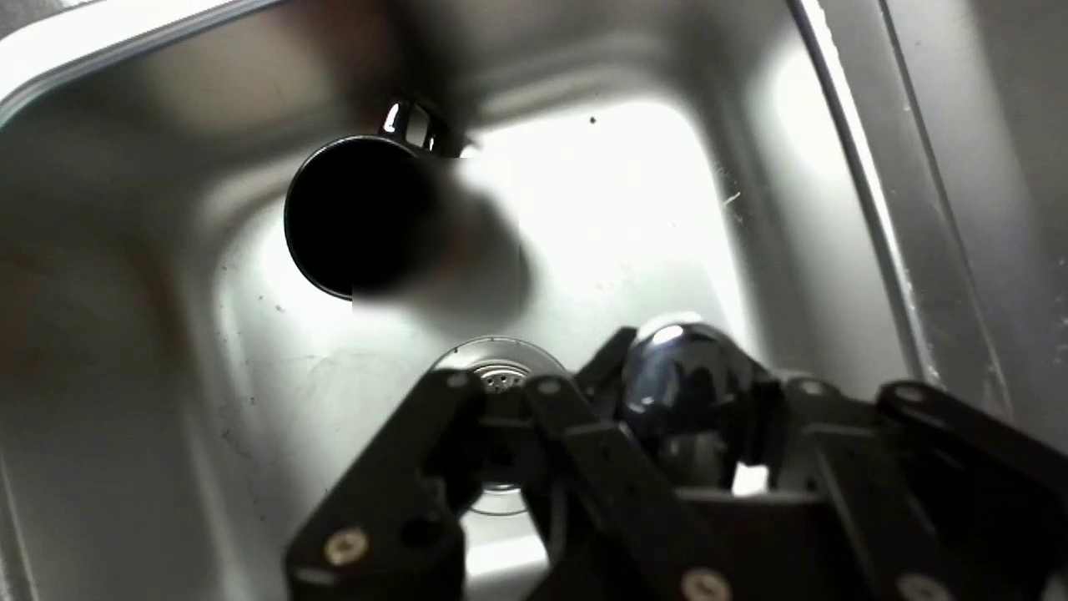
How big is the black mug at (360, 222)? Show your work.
Physical size ≈ 9.2 cm
Edge pixels: (296, 264), (446, 169)
Apparent size = √((446 − 296)² + (264 − 169)²) = 178 px
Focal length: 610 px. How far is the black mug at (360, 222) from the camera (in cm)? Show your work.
Depth = focal length × physical size ÷ apparent size = 610 × 9.2 ÷ 178 = 31.5 cm
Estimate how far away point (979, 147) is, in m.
0.249
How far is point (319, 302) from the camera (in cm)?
42.7
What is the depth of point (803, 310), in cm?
35.6
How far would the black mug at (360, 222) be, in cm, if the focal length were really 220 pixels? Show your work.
Depth = focal length × physical size ÷ apparent size = 220 × 9.2 ÷ 178 = 11.4 cm
